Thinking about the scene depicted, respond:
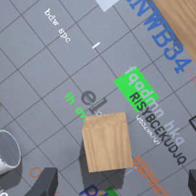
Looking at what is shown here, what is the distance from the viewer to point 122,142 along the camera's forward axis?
17.9cm

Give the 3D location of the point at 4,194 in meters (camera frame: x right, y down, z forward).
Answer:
(-0.087, 0.089, 0.232)

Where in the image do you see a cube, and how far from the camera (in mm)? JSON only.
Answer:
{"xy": [106, 142], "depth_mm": 179}

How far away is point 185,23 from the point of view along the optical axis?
0.19 meters

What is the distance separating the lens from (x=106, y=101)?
0.678ft

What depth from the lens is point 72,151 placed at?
219 millimetres

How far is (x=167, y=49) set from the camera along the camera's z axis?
0.19 meters

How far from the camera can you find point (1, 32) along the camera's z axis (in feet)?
0.65

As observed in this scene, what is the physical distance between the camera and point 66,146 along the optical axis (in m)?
0.22

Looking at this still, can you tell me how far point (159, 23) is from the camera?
0.19 m
